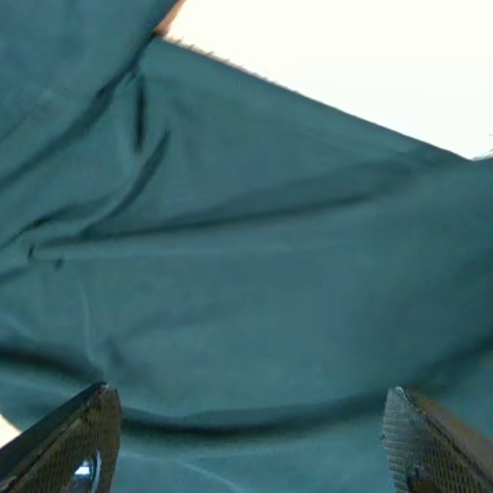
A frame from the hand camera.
Operator: What forward advance puts the fingertips level with the dark cloth seen at (x=147, y=228)? In mm, please. Tell me briefly.
Robot: About 219 millimetres, forward only.
Operator: How much do the fingers need to go left or right to get in line with the dark cloth seen at (x=147, y=228)? In mm, please. Tell me briefly.
Robot: 75 millimetres left or so.
